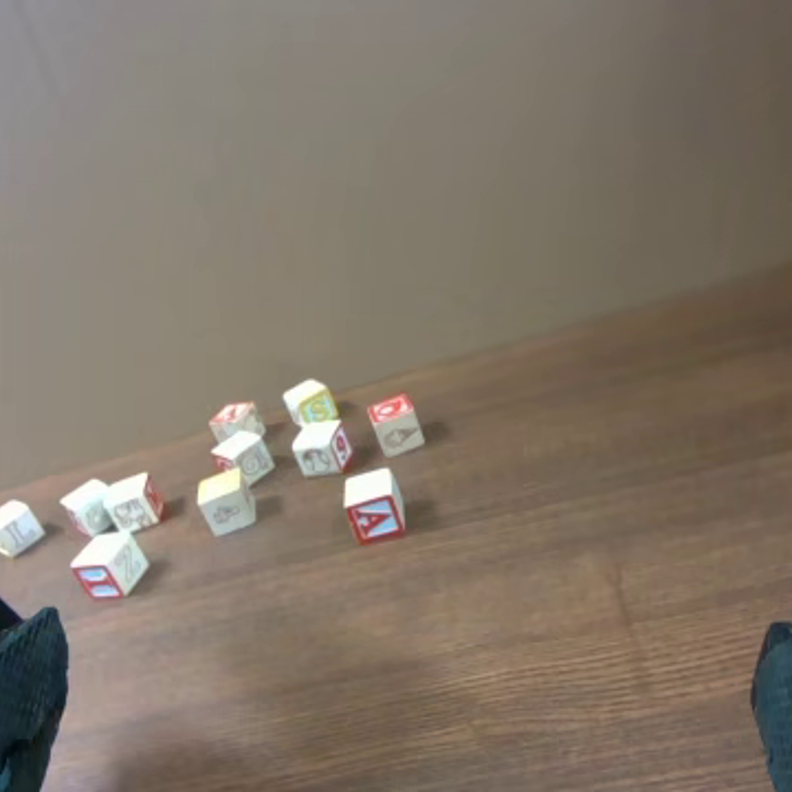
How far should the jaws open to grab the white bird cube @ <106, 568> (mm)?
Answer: 43
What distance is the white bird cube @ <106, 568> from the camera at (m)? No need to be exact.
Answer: 0.45
